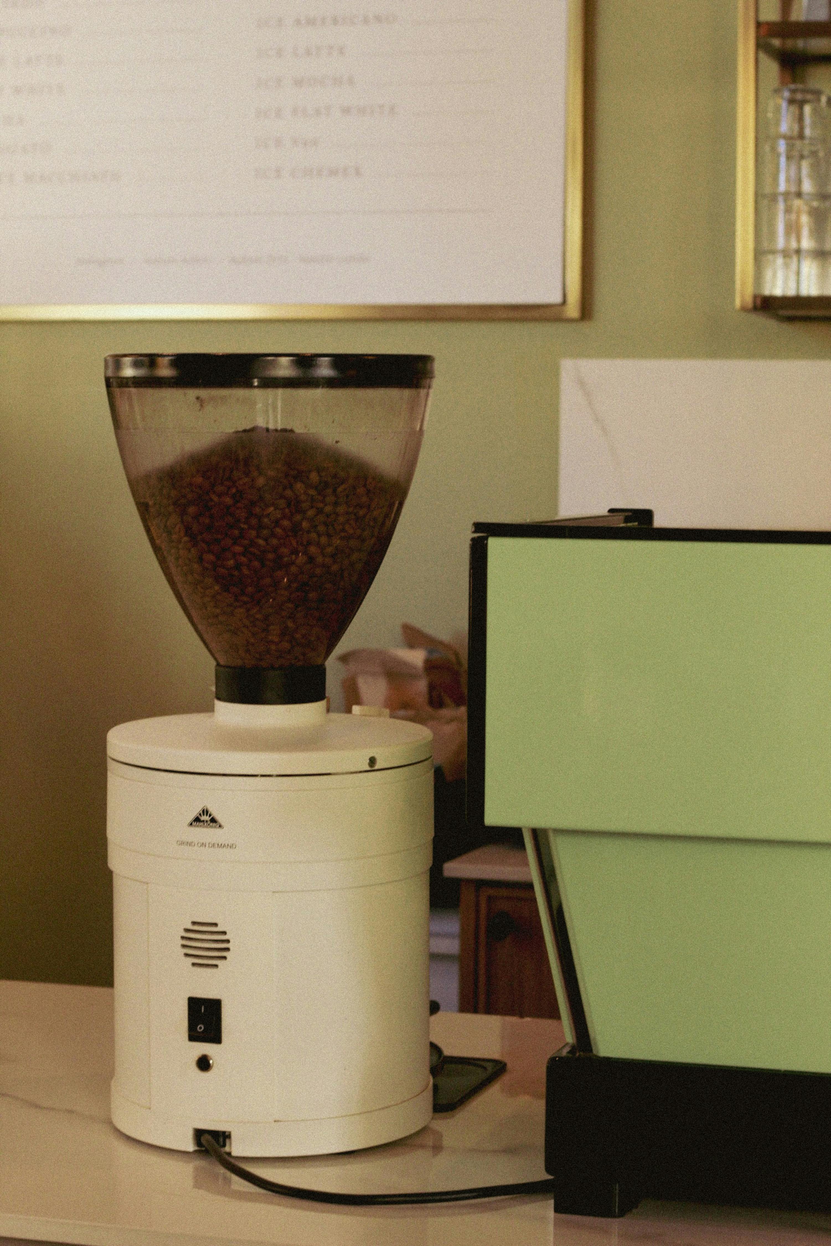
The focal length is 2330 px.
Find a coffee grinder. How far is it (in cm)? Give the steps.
Pixel: (268, 771)
Edges: (268, 360), (274, 1151)
Apparent span = √((274 - 268)² + (1151 - 360)²) = 791 px
True span ≈ 48.0 cm
Depth = focal length · true span / apparent span = 2330 · 48.0 / 791 = 141.4 cm
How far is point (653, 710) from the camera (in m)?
1.282
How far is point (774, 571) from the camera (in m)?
1.267
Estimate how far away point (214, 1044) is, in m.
1.392
